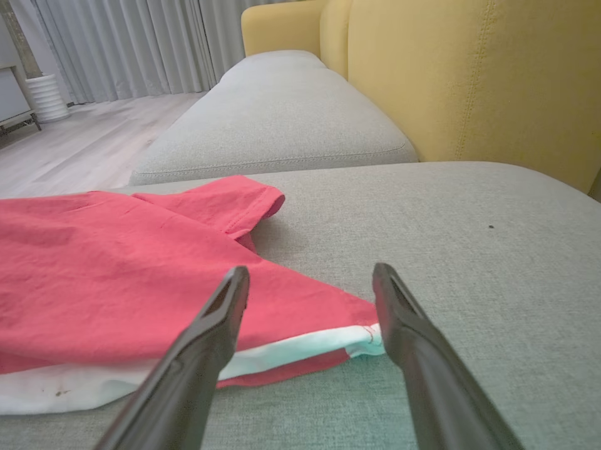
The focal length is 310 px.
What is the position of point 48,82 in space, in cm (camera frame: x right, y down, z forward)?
(-214.0, -121.1, 267.7)

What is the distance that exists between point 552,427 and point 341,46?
5.591ft

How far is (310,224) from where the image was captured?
27.3 centimetres

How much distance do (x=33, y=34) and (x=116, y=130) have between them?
5.468ft

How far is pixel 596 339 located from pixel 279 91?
0.898 m

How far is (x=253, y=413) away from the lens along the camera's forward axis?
5.60 inches

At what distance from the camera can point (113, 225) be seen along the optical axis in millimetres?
212

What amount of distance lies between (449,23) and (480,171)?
286 mm

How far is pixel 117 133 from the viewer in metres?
2.210

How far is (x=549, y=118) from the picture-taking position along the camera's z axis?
1.580ft

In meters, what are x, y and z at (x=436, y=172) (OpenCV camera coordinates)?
(0.165, -0.063, 0.377)

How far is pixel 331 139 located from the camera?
0.582 meters

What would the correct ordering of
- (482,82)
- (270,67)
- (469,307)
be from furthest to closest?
1. (270,67)
2. (482,82)
3. (469,307)

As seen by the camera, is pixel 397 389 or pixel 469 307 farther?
pixel 469 307

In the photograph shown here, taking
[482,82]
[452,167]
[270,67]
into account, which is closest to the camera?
[452,167]

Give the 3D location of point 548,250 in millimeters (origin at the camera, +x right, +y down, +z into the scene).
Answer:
(190, 19, 227)

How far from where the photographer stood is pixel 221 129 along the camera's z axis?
64.1cm

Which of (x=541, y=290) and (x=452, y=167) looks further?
(x=452, y=167)

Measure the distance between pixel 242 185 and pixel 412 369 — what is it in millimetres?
206

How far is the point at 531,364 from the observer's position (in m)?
0.153

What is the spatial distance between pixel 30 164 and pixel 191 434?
2.354 m

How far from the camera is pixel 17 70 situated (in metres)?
2.352

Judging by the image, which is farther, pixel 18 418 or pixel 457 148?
pixel 457 148
